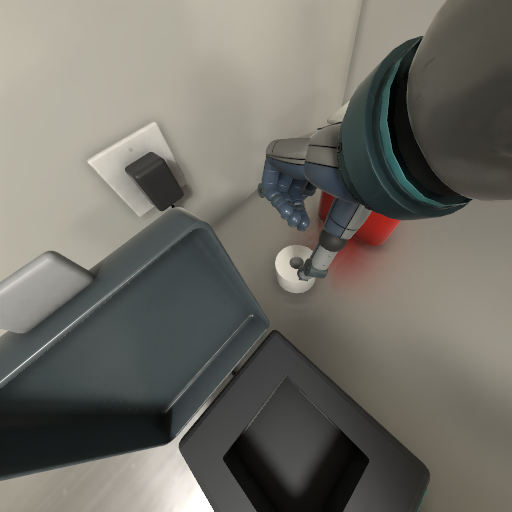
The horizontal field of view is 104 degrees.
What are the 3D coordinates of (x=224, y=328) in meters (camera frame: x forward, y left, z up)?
(0.185, 0.029, -0.068)

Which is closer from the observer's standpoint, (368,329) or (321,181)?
(321,181)

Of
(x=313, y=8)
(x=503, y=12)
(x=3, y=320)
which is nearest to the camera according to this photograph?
(x=503, y=12)

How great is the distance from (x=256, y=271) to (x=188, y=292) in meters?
0.196

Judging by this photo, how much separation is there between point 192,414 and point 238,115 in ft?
1.214

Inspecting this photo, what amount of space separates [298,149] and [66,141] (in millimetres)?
215

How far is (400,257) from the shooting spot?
30.1 cm

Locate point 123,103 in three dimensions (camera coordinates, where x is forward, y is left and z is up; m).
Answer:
(0.197, 0.132, 0.151)

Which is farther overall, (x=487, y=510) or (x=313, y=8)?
(x=313, y=8)

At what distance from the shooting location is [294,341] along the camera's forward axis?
0.263 metres

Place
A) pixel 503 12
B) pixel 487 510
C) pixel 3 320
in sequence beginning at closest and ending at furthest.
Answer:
pixel 503 12
pixel 3 320
pixel 487 510

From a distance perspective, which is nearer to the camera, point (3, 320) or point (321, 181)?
point (3, 320)

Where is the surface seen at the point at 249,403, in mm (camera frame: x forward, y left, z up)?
(174, 6, -130)

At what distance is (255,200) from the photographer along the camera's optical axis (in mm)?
407

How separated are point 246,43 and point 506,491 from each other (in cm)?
53.8

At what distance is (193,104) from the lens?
9.62 inches

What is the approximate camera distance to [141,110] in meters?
0.211

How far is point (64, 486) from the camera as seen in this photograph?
22.1cm

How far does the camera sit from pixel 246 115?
0.308 m

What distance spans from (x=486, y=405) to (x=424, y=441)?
0.077 meters

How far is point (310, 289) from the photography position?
0.970 ft

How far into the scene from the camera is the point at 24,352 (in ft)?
0.222

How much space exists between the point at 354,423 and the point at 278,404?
0.069 m
